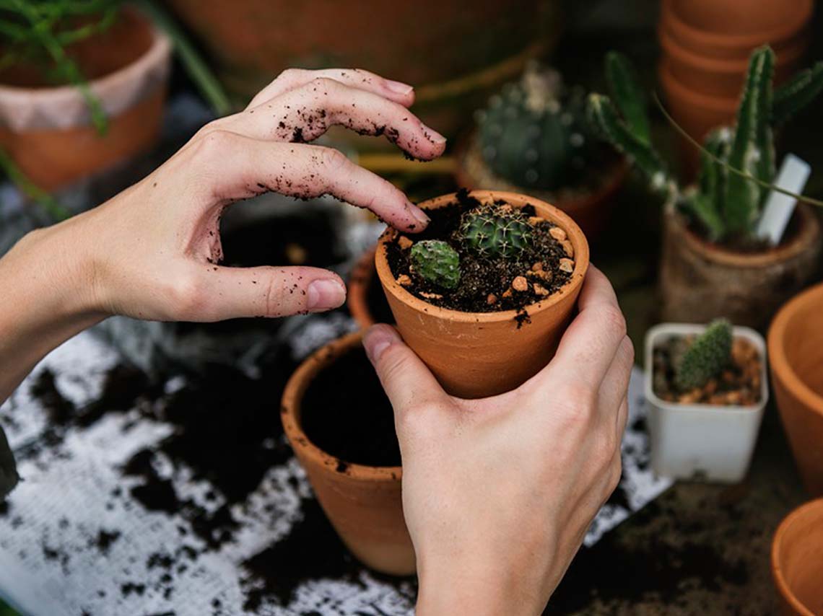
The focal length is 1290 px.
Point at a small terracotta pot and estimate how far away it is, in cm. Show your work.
Location: (354, 485)
Opposite edges: (300, 365), (393, 574)
Size in the image = sqrt((393 - 300)^2 + (574 - 365)^2) = 229 px
Actual size: about 10.3 cm
Depth = focal length * actual size / size in the image = 1290 * 10.3 / 229 = 58.0 cm
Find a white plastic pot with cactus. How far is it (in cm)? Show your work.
Location: (704, 399)
Opposite edges: (704, 480), (705, 327)
Size in the image = sqrt((705 - 704)^2 + (480 - 327)^2) = 153 px
Actual size: about 7.6 cm
Depth = focal length * actual size / size in the image = 1290 * 7.6 / 153 = 64.1 cm
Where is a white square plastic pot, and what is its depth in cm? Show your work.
Location: (702, 423)
Opposite edges: (684, 323), (712, 480)
Size in the image = sqrt((712 - 684)^2 + (480 - 323)^2) = 159 px
Actual size: about 7.9 cm
Depth = focal length * actual size / size in the image = 1290 * 7.9 / 159 = 64.1 cm
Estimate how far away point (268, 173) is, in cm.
50.7
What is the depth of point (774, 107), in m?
0.658
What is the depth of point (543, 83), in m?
0.805
